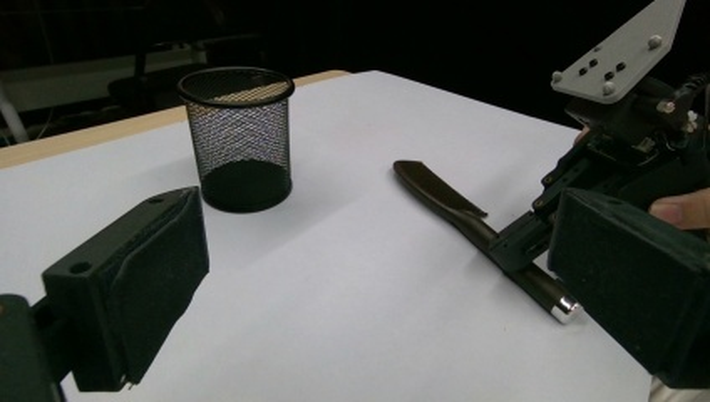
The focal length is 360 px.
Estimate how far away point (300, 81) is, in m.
0.68
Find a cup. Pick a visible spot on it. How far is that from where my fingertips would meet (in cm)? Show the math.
Where the fingertips would meet: pixel (387, 207), depth ≈ 11.2 cm
Cup: pixel (233, 168), depth ≈ 28.7 cm
Ahead = object depth - fingertip depth = 28.7 - 11.2 = 17.5 cm
Right of the fingertips ≈ -10.6 cm
Down from the fingertips ≈ -2.8 cm
Distance = sqrt(ahead^2 + right^2 + down^2) = sqrt(17.5^2 + (-10.6)^2 + (-2.8)^2) = 20.7 cm
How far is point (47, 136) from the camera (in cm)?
166.7
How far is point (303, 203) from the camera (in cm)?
33.0
